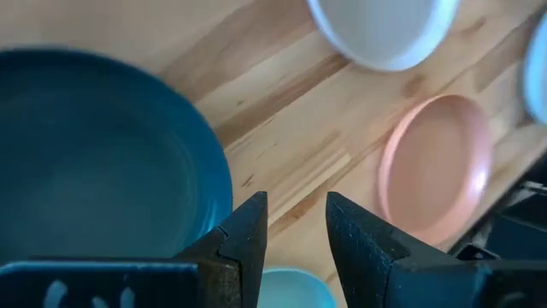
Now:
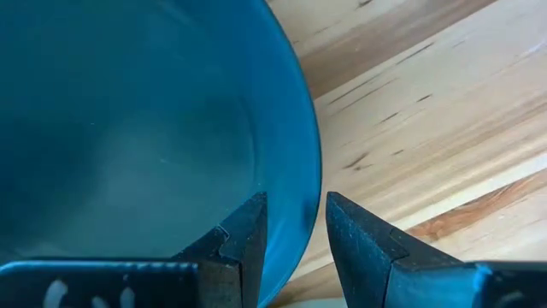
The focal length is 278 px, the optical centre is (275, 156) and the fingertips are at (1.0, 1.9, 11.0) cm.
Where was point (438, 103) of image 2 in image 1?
[283, 145]
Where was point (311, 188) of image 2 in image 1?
[227, 197]
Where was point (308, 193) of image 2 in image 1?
[226, 200]
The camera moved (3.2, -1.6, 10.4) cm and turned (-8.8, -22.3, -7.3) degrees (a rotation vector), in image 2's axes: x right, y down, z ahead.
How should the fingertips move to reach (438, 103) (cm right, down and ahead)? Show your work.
Same point in image 1: (283, 145)
Lens distortion: small
Corrected for the turn = (283, 145) rotated by (8.8, 22.3, 7.3) degrees = (404, 107)
Disparity in x = 404 − 438 = -34 px
Pixels from centre = 404 − 275 = 129 px
Depth = (focal length × move right − pixels from centre × move ahead) ÷ disparity = (278 × 3.2 − 129 × 10.4) ÷ (-34) = (889.6 − 1341.6) ÷ (-34) = -452 ÷ (-34) = 13.3 cm
Right of the camera = (x − centre x) × depth ÷ focal length = (438 − 275) × 13.3 ÷ 278 = 7.8 cm
Down from the camera = (y − centre y) × depth ÷ focal length = (103 − 156) × 13.3 ÷ 278 = -2.5 cm
From the fingertips = (right, down, depth) − fingertips = (7.8, -2.5, 13.3) − (1.0, 1.9, 11.0) = (6.8, -4.4, 2.3) cm
Between the fingers? no
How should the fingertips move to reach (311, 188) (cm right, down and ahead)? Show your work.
Same point in image 1: (227, 197)
Lens distortion: small
Corrected for the turn = (227, 197) rotated by (8.8, 22.3, 7.3) degrees = (334, 154)
Disparity in y = 154 − 188 = -34 px
Pixels from centre = 154 − 156 = -2 px
Depth = (focal length × move down − pixels from centre × move ahead) ÷ disparity = (278 × (-1.6) − (-2) × 10.4) ÷ (-34) = (-444.8 − (-20.8)) ÷ (-34) = -424 ÷ (-34) = 12.5 cm
Right of the camera = (x − centre x) × depth ÷ focal length = (311 − 275) × 12.5 ÷ 278 = 1.6 cm
Down from the camera = (y − centre y) × depth ÷ focal length = (188 − 156) × 12.5 ÷ 278 = 1.4 cm
From the fingertips = (right, down, depth) − fingertips = (1.6, 1.4, 12.5) − (1.0, 1.9, 11.0) = (0.6, -0.5, 1.5) cm
Between the fingers? no
